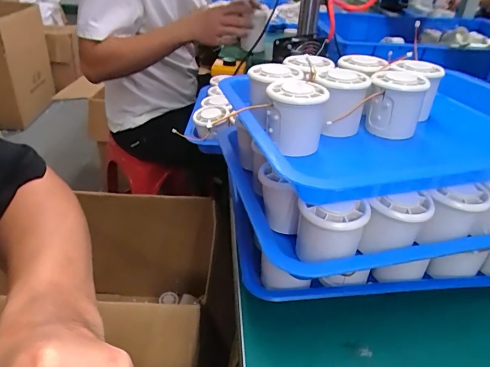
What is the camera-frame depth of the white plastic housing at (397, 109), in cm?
41.5
